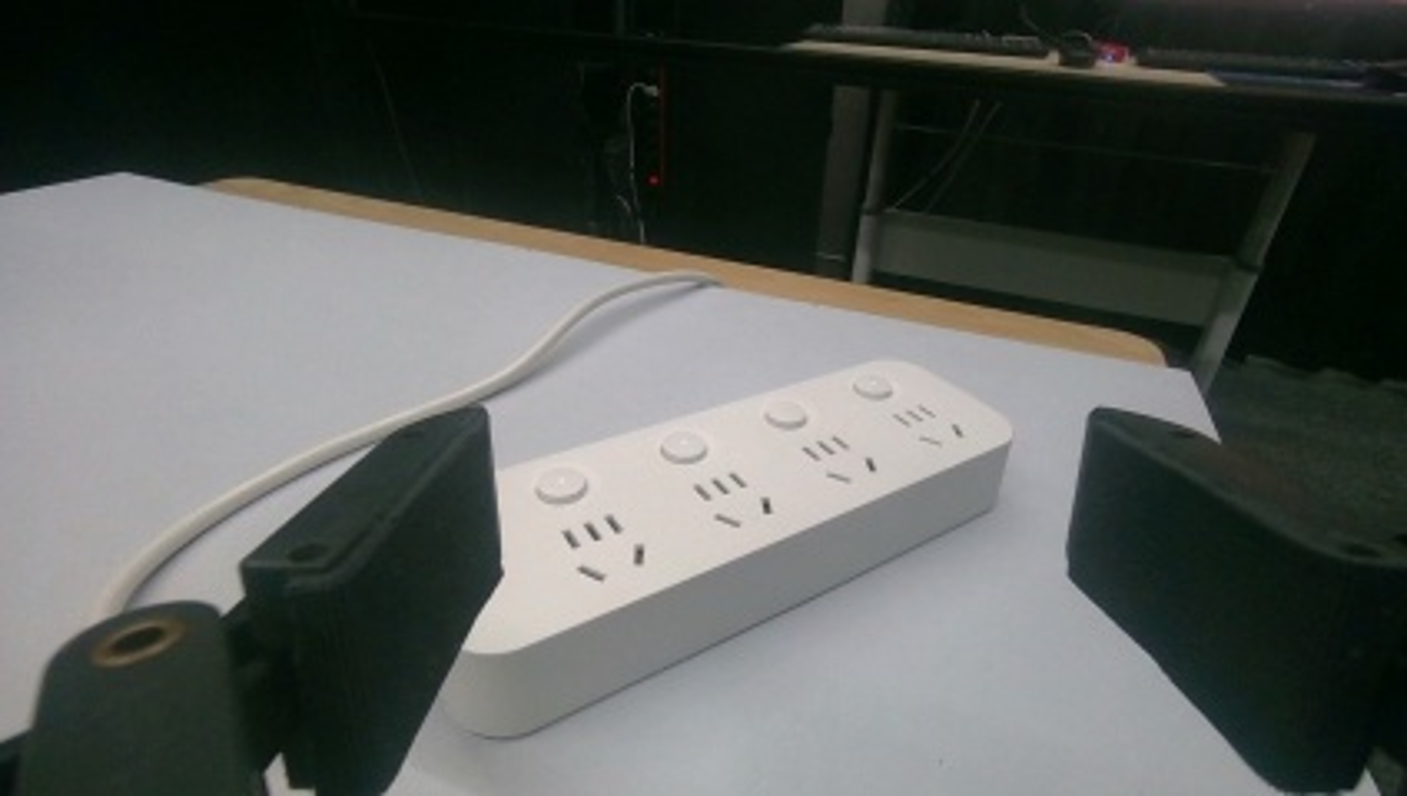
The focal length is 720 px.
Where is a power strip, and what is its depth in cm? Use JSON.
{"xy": [731, 512], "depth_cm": 21.0}
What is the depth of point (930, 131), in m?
1.74
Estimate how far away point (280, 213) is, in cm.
53.0
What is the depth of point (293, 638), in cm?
6.0
